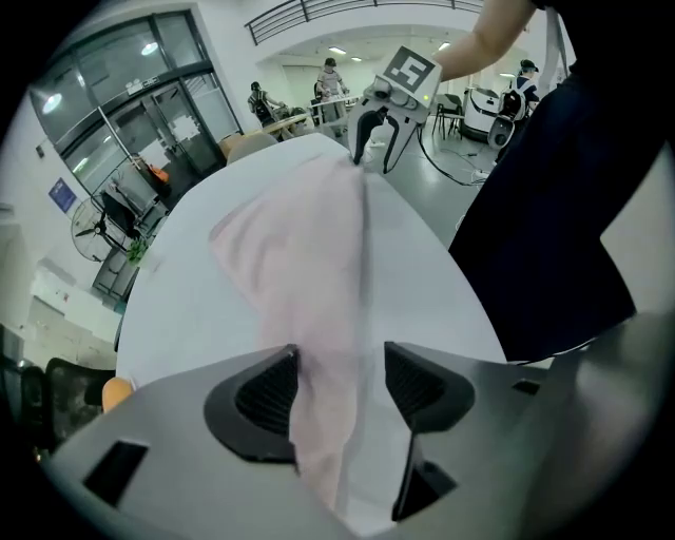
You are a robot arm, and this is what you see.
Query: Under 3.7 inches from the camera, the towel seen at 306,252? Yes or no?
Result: No.
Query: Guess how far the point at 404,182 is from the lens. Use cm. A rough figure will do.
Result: 150 centimetres.
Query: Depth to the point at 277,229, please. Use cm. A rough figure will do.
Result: 22 centimetres.
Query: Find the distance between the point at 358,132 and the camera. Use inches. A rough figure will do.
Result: 9 inches.
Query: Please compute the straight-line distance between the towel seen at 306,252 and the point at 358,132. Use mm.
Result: 224 millimetres.
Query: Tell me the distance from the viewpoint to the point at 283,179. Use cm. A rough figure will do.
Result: 30 centimetres.
